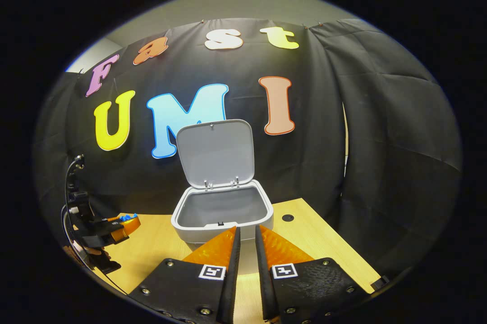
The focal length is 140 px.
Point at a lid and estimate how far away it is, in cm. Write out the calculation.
Location: (214, 142)
Opposite edges: (179, 158), (253, 149)
Size in the image = sqrt((253 - 179)^2 + (158 - 149)^2) = 75 px
True size: about 19.2 cm
Depth = focal length * true size / size in the image = 140 * 19.2 / 75 = 35.8 cm
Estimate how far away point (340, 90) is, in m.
0.485
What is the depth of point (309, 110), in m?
0.585
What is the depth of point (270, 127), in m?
0.574
